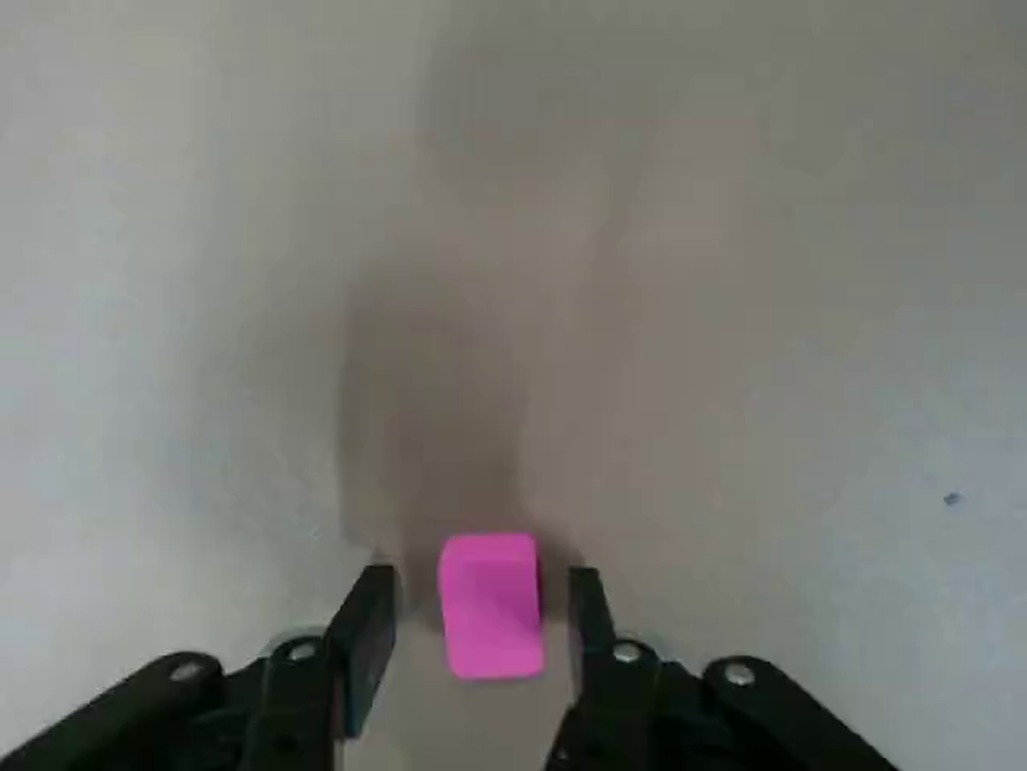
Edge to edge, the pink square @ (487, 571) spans 0.9 in.
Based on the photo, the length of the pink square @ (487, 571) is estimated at 1.4 in.
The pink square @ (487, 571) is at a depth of 5.8 in.
